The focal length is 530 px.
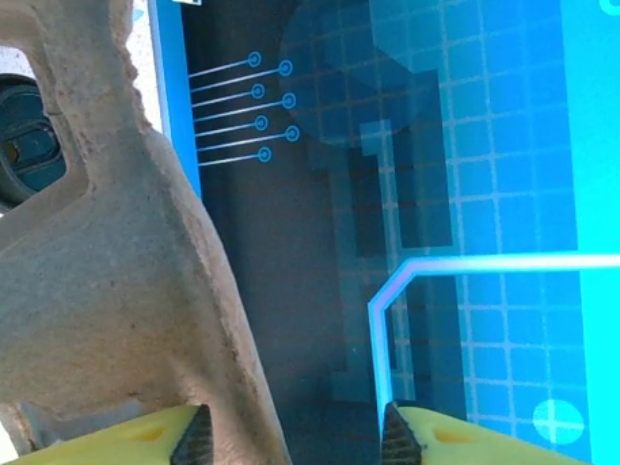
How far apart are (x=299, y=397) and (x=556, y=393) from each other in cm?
27.8

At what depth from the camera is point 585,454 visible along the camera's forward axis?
49.4 cm

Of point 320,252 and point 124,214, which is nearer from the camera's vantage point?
point 124,214

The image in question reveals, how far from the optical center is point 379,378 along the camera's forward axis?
1.898 feet

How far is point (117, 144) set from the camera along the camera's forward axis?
3.21 inches

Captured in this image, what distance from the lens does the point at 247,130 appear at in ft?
2.05

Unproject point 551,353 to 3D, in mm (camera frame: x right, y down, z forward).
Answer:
(226, 113, 499)

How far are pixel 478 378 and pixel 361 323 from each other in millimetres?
131

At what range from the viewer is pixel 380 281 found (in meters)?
0.57

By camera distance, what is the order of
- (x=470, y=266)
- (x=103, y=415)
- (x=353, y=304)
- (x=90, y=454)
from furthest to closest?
(x=353, y=304), (x=470, y=266), (x=103, y=415), (x=90, y=454)

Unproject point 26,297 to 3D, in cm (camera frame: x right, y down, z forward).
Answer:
(-4.6, 1.1, 8.3)

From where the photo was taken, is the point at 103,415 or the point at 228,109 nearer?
the point at 103,415

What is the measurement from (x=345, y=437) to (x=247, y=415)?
21.88 inches

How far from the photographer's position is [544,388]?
504mm

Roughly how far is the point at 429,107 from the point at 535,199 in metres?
0.13

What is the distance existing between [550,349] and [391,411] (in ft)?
1.54

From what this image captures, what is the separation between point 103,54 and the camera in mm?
78

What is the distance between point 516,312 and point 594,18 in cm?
26.9

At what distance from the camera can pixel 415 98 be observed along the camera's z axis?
1.748 feet

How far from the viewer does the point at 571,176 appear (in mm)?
477

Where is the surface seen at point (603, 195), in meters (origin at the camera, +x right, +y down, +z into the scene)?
(0.255, -0.032, 0.467)

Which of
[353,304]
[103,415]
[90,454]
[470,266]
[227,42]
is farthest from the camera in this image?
[227,42]

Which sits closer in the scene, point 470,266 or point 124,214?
point 124,214
